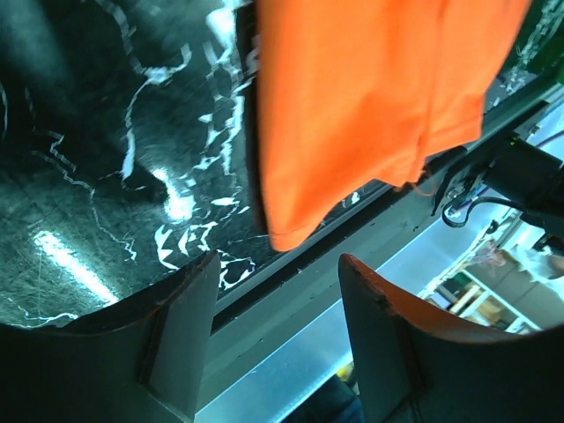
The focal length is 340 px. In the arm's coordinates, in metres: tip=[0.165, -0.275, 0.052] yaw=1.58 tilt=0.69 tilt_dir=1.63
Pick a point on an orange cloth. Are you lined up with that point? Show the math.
Orange cloth: at (373, 85)
Where the gripper would land if lowered vertically: (226, 205)
Offset right in the picture ≈ 0.086 m
Offset up in the picture ≈ 0.039 m
Picture right, in the arm's axes = (cos(yaw), sin(yaw)) = (cos(1.58), sin(1.58)) = (-0.009, 1.000)
Picture up, in the arm's axes = (-sin(yaw), cos(yaw)) = (-1.000, -0.009)
Move = offset right × picture right + offset up × picture up = 0.086 × (-0.009, 1.000) + 0.039 × (-1.000, -0.009) = (-0.040, 0.086) m
New position = tip + move = (0.165, -0.275) + (-0.040, 0.086) = (0.125, -0.189) m
Length of the move = √((-0.040)² + 0.086²) = 0.095 m
Lined up (within 0.02 m)? 0.095 ≥ 0.02, so no
